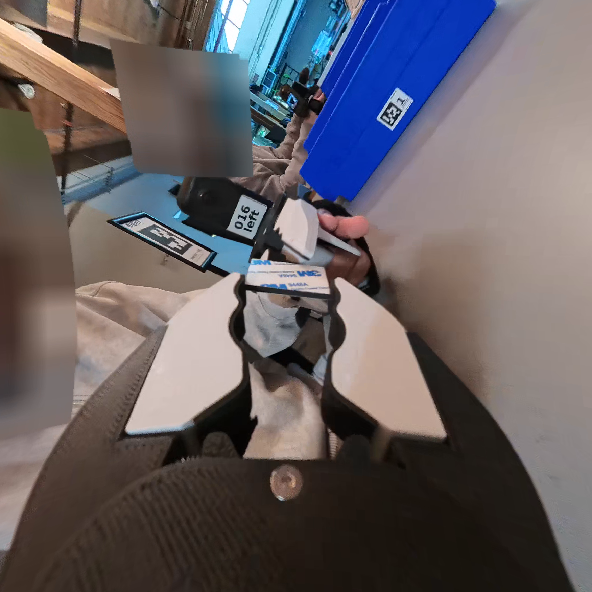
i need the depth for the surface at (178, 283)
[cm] about 414.5 cm
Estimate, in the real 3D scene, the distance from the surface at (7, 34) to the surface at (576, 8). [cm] about 248.2 cm
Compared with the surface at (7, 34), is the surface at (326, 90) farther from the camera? no
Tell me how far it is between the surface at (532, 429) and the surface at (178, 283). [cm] about 446.9 cm
